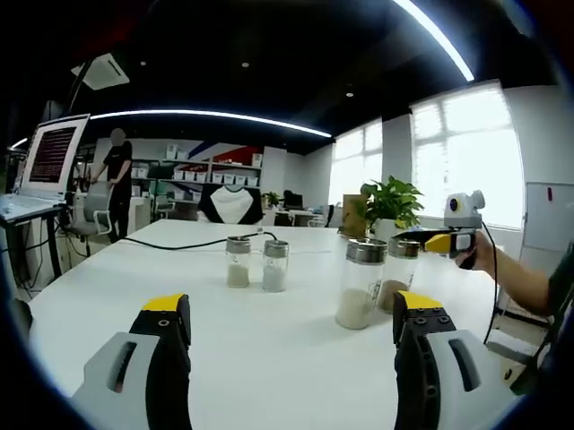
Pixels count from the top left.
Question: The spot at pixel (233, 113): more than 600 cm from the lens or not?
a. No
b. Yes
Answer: a. No

